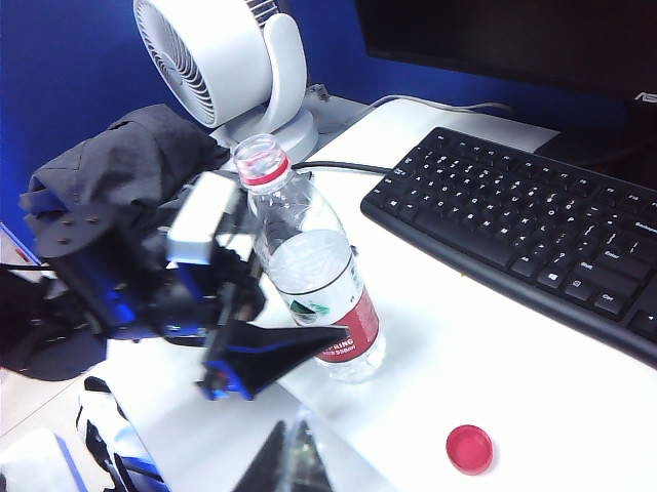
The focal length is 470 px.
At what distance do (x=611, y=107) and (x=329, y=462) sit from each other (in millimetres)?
471

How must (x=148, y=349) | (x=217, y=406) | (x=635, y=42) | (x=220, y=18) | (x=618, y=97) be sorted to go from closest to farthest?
(x=635, y=42) → (x=618, y=97) → (x=217, y=406) → (x=148, y=349) → (x=220, y=18)

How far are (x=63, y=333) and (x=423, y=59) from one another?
421mm

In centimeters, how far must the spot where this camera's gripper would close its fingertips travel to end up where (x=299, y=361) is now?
22.6

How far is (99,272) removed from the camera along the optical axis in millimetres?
329

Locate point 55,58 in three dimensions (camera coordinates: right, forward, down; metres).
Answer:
(-0.390, 0.656, -0.260)

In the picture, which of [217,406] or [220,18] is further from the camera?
[220,18]

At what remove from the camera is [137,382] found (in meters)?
0.504

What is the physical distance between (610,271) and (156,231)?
0.507 m

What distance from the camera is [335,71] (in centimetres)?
86.9

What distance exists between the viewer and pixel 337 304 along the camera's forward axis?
328 millimetres

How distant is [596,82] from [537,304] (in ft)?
0.609

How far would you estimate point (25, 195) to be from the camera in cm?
55.4

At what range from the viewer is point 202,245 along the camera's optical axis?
0.288m

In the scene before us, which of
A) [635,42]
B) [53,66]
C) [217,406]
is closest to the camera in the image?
[635,42]

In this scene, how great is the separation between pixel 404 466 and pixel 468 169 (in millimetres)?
316

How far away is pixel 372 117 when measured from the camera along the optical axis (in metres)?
0.719

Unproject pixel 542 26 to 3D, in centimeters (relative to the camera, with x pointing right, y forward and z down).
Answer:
(16.6, 37.3, -17.4)

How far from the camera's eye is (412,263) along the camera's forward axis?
0.485 metres

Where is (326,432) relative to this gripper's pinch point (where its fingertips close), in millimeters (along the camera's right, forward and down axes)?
(3, 296, 120)

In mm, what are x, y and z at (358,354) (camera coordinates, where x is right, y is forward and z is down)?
(19, 373, 88)

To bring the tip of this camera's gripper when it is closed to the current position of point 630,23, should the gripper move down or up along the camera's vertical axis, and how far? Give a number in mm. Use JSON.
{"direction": "up", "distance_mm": 192}

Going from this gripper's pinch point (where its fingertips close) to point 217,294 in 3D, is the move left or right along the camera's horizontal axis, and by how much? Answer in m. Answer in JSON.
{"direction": "left", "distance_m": 0.075}

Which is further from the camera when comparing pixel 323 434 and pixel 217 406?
pixel 217 406

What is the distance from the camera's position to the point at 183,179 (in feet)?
2.108

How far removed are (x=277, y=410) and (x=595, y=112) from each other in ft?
1.562
